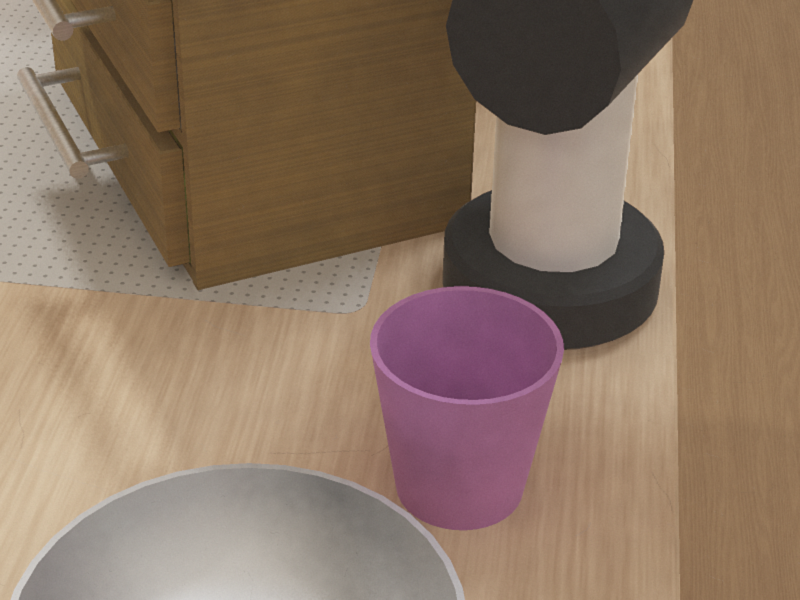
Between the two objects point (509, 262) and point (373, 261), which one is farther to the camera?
point (373, 261)

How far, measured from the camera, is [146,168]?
0.878m

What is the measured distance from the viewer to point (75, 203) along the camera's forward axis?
3.130ft

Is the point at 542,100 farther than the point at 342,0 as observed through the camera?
No

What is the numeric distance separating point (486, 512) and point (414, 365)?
0.076 meters

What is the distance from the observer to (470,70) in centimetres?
78.4

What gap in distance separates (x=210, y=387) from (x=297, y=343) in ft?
0.184

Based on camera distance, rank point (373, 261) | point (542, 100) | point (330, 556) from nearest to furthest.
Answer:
point (330, 556) < point (542, 100) < point (373, 261)

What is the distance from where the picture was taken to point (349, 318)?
868 millimetres

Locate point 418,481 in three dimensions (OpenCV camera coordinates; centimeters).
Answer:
(0.8, 8.1, 72.5)

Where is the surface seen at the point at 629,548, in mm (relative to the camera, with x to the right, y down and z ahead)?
(103, 111, 732)

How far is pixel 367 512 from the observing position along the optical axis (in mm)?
692

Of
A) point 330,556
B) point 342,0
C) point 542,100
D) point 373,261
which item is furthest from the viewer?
point 373,261

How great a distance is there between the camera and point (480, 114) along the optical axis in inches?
41.28

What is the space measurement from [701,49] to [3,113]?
5.445ft

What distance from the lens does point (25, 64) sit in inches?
42.99

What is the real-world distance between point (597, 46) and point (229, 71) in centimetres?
19.1

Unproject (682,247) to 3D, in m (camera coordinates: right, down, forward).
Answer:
(0.358, -0.067, 2.068)

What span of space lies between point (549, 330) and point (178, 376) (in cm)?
20.7

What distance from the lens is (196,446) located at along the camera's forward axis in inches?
30.81

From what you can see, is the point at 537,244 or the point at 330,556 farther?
the point at 537,244

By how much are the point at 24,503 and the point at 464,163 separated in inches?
12.46

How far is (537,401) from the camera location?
697 mm
